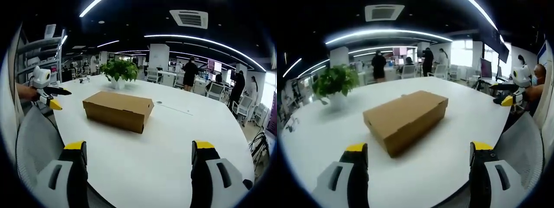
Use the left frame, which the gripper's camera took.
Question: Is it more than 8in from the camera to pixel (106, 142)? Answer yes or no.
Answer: yes

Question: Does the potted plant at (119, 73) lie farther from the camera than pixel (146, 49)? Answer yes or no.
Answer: no

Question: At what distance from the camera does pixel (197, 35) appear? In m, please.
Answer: 2.388m, roughly.

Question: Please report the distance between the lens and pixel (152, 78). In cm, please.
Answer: About 352.6cm from the camera.

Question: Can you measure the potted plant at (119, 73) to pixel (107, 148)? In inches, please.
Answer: Best guess: 25.6in.

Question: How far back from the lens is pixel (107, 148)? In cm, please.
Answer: 26.4cm from the camera.

